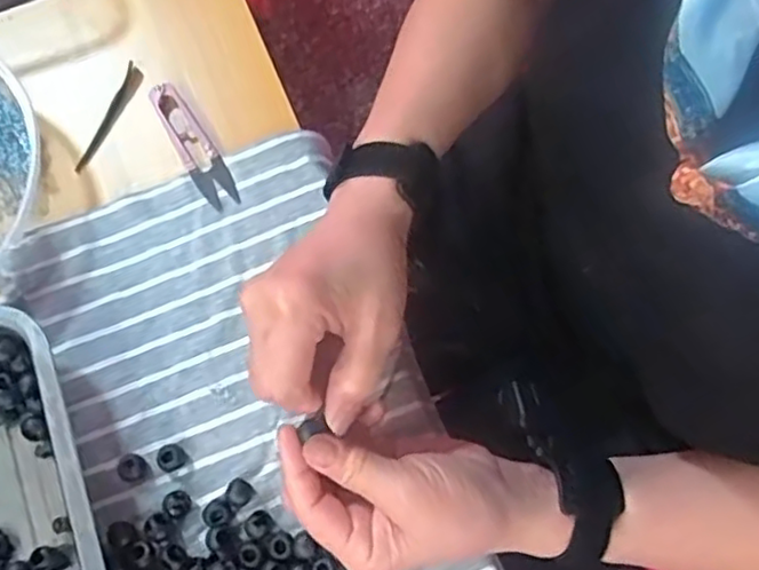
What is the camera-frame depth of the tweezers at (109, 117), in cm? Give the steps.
Edge pixels: (134, 64), (79, 173)
Actual size parallel to the image plane ≈ 8.5 cm
Apparent size = √((134 − 79)² + (173 − 64)²) = 122 px
Focal length ≈ 720 px
Depth = focal length × actual size ÷ apparent size = 720 × 8.5 ÷ 122 = 50.2 cm
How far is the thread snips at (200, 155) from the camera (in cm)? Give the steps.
Edge pixels: (152, 87), (222, 210)
Actual size parallel to the image plane ≈ 9.5 cm
Apparent size = √((222 − 152)² + (210 − 87)²) = 142 px
Depth = focal length × actual size ÷ apparent size = 720 × 9.5 ÷ 142 = 48.2 cm
